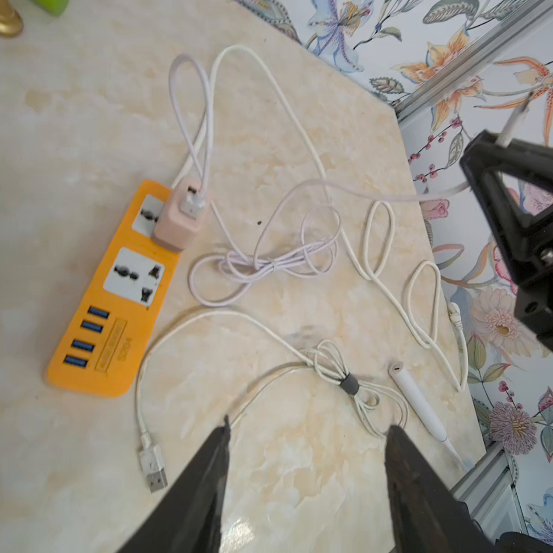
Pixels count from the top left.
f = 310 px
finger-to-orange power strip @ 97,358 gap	0.176 meters
